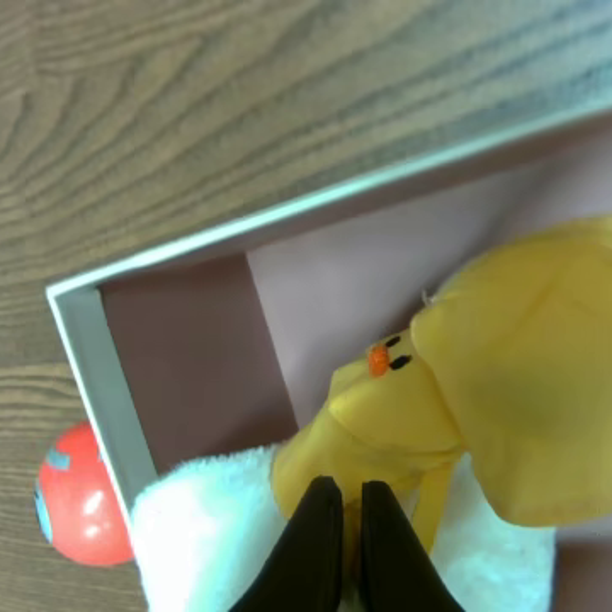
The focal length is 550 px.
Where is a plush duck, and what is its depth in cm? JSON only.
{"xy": [509, 410], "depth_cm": 9.3}
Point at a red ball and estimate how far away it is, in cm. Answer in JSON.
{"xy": [77, 509], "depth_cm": 19.5}
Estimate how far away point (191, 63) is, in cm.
20.9
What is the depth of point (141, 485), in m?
0.143
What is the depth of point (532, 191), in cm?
17.5
